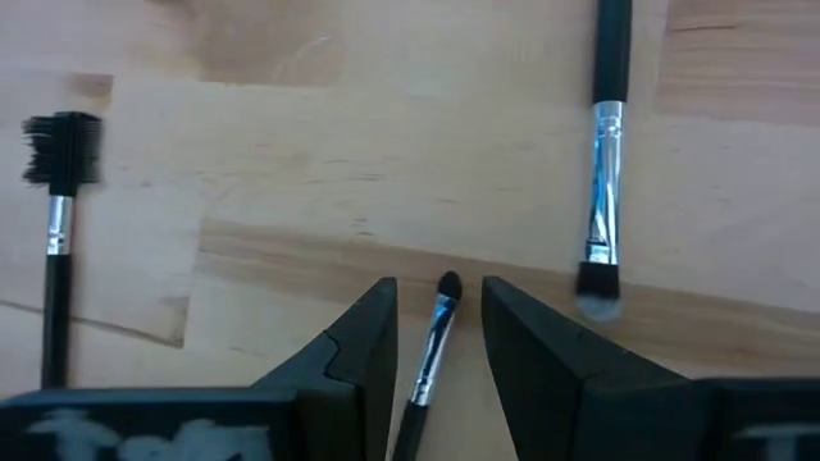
If you removed whichever of the spoolie brush @ (54, 219) or the small dark brush @ (436, 336) is further right in the image, which would remain?

the spoolie brush

In a per-half count of items, which half's total, right or left, does the spoolie brush @ (54, 219) not add to?

right

If I stand where the camera is, which way do I move my hand to go from the silver-ferruled brush @ (600, 192) to the small dark brush @ (436, 336), right or left?

left

